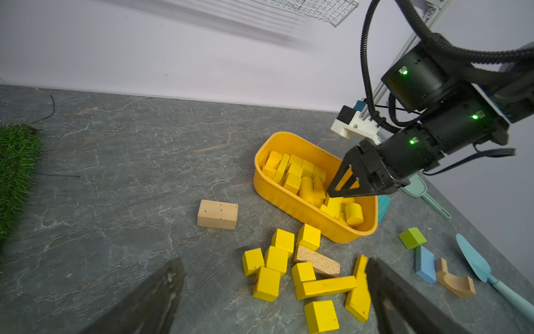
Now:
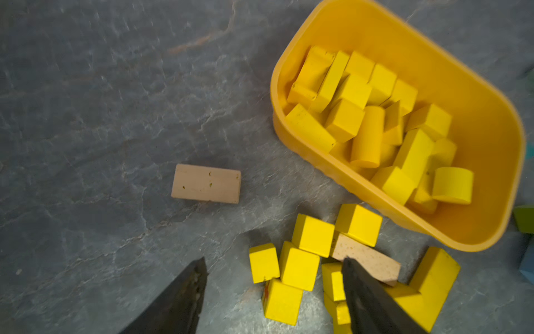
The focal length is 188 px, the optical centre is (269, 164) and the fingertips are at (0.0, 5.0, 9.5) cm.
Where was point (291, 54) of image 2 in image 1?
[262, 151]
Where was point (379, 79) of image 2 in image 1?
[306, 165]
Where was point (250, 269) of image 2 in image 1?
[243, 271]
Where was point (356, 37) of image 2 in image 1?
[292, 149]
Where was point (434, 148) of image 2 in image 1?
[342, 199]
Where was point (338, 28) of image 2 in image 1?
[283, 144]
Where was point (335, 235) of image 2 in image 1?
[297, 247]
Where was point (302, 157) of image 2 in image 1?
[271, 202]
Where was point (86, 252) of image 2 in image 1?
[125, 261]
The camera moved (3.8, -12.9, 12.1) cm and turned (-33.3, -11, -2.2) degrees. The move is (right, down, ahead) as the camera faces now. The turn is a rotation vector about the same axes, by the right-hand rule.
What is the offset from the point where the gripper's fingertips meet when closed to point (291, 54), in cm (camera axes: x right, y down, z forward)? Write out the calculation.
In image 1: (262, 151)
Lens distortion: small, but non-square pixels can throw off triangulation
Depth by eye ≈ 17.5 cm
Right of the camera ≈ 2.1 cm
Down from the camera ≈ -9.6 cm
Offset = (right, down, depth) - fingertips = (2.1, -9.6, 17.5) - (0.0, 5.0, 9.5) = (2.1, -14.6, 8.0) cm
Would the fingertips close on that exact spot? no
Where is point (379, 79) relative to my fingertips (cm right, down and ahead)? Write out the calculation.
In image 1: (306, 165)
Lens distortion: small, but non-square pixels can throw off triangulation
Depth by eye ≈ 21.3 cm
Right of the camera ≈ 12.5 cm
Down from the camera ≈ -9.0 cm
Offset = (right, down, depth) - fingertips = (12.5, -9.0, 21.3) - (0.0, 5.0, 9.5) = (12.5, -14.0, 11.8) cm
Would the fingertips close on that exact spot? no
